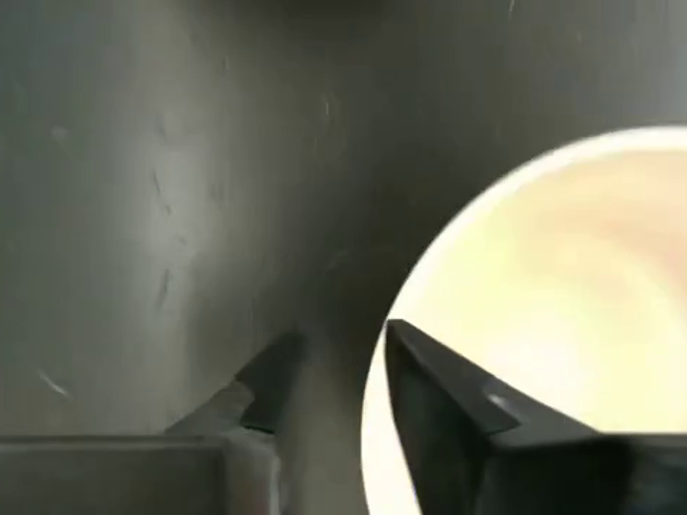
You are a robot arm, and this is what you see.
- 3D distance between the surface at (228,295) and the surface at (461,73): 115 millimeters.
- depth of the white bowl located at (588,288): 148 millimeters.
